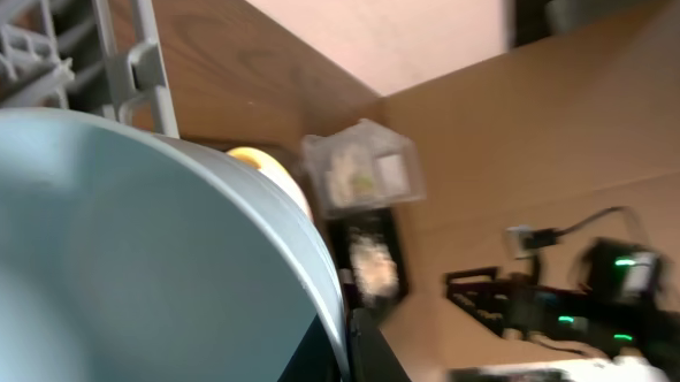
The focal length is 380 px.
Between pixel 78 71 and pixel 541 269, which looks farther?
pixel 541 269

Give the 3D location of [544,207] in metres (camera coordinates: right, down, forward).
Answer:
(0.525, 0.043, 0.955)

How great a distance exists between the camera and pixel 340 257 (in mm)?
580

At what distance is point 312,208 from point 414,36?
47.0cm

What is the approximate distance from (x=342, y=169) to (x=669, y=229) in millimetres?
788

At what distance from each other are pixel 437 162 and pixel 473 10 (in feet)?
1.393

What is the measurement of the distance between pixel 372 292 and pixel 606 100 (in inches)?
29.08

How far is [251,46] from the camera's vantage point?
53.6 cm

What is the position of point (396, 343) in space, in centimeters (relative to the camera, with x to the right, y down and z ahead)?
(11.4, 30.7, 74.9)

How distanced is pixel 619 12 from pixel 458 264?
2.394 ft

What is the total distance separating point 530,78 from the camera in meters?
0.966

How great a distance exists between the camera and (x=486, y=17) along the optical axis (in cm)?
79.3

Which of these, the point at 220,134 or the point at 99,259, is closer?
the point at 99,259

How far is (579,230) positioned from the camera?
0.921m

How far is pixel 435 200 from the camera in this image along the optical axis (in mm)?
1077

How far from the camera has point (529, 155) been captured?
0.968 m

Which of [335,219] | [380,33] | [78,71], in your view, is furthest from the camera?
[380,33]

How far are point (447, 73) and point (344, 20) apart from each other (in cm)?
47.5

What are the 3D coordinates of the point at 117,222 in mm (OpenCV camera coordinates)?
(-78, 11, 130)

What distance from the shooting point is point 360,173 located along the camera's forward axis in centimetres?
64.8

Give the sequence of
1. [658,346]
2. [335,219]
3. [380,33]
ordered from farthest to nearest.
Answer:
[380,33], [335,219], [658,346]

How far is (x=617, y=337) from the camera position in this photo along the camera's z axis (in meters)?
0.410

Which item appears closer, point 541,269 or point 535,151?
point 541,269
